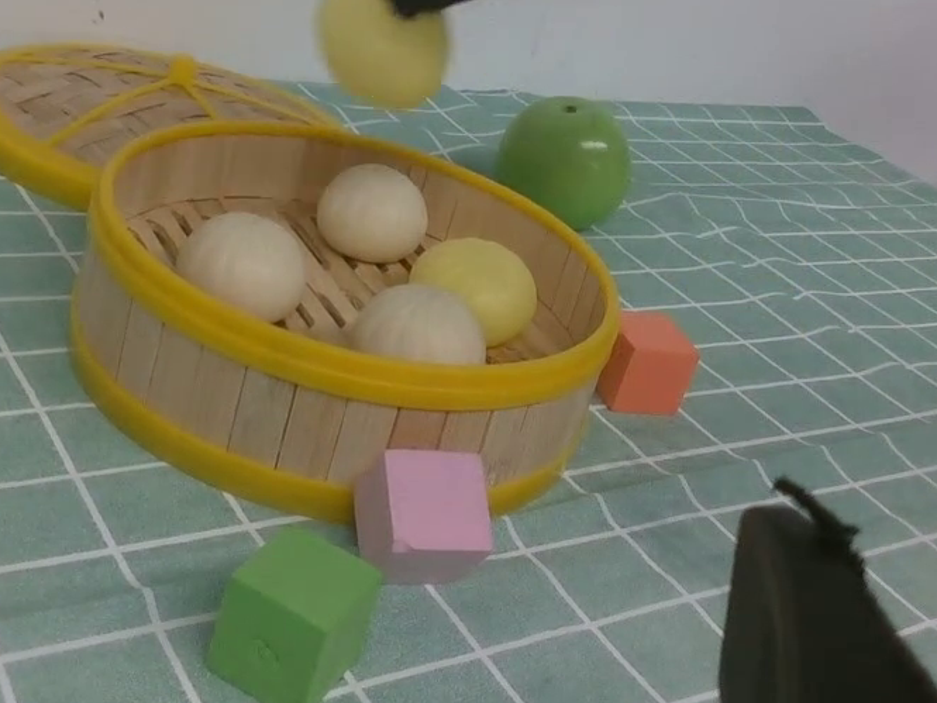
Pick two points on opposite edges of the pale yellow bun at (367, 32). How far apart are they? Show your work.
Real size ≈ 6.0 cm
Edge pixels: (322, 0), (440, 85)
Size in pixels = √((440 - 322)² + (85 - 0)²) = 145 px
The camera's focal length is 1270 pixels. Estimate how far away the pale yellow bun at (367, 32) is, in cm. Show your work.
Depth = focal length · real size / size in pixels = 1270 · 6.0 / 145 = 52.6 cm
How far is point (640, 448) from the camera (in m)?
0.54
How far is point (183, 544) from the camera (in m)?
0.41
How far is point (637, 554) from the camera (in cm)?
46.7
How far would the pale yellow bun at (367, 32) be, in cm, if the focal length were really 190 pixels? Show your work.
Depth = focal length · real size / size in pixels = 190 · 6.0 / 145 = 7.9 cm
